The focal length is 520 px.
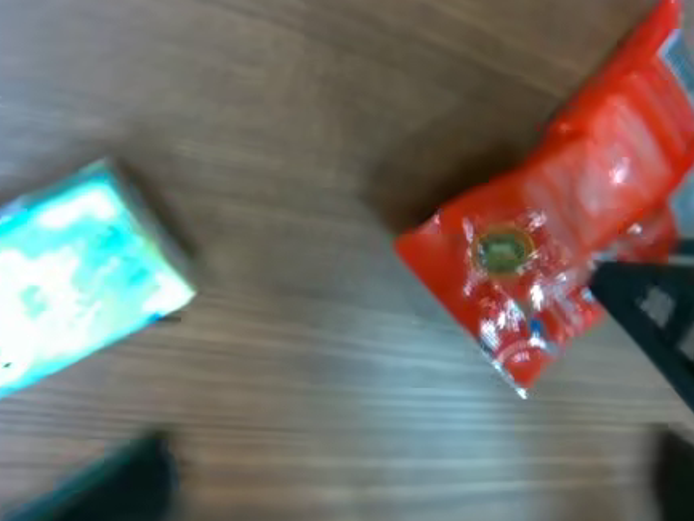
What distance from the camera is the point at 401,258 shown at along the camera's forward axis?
0.794ft

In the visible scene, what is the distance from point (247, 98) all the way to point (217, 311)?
9.0cm

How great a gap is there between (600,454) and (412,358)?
0.213m

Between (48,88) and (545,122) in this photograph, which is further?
(545,122)

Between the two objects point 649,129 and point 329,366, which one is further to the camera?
point 329,366

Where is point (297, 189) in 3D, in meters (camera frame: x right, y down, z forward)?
(-0.019, -0.028, 0.214)

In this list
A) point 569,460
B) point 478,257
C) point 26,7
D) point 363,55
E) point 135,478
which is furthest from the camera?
point 569,460

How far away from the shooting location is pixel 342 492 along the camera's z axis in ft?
1.009

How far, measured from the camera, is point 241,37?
18.3 cm

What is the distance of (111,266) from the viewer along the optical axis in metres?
0.178

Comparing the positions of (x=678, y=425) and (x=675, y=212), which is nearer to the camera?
(x=675, y=212)

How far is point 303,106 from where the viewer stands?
0.653 feet

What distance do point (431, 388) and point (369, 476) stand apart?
0.227ft

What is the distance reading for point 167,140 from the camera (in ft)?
0.632

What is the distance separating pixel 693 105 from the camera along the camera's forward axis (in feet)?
0.683

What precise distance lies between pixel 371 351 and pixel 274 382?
49 millimetres

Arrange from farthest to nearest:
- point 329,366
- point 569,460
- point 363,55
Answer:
point 569,460 > point 329,366 > point 363,55

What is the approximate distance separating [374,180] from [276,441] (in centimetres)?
14.7

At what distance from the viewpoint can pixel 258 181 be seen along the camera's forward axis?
20.8 cm

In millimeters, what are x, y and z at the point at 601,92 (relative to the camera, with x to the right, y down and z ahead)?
(105, -70, 203)

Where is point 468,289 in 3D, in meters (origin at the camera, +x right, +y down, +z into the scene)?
(0.054, 0.013, 0.226)

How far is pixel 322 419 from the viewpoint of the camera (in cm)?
27.6

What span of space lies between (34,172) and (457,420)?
244 mm
